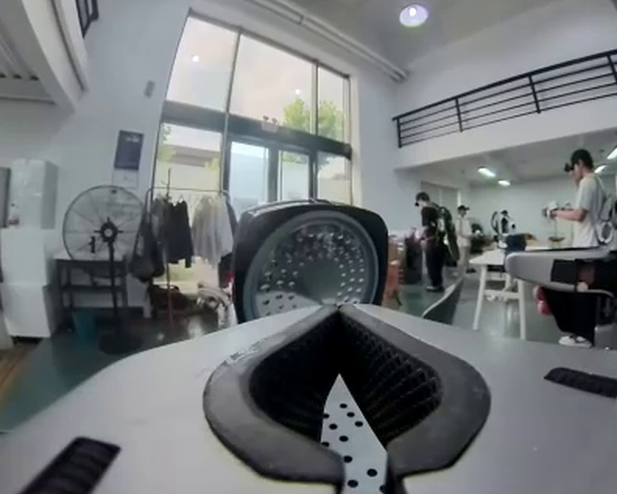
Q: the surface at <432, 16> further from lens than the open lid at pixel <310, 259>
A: Yep.
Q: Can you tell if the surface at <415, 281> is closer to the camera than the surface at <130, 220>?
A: Nope.
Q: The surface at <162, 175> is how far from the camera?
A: 2.75 metres.
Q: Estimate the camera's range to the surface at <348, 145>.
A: 4.47 metres.
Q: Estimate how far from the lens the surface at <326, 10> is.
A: 3.21 metres.
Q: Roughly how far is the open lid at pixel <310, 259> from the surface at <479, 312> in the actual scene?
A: 2.46 metres.
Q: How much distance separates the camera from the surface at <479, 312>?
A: 2.04 metres.
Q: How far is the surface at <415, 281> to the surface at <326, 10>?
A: 5.69 metres.
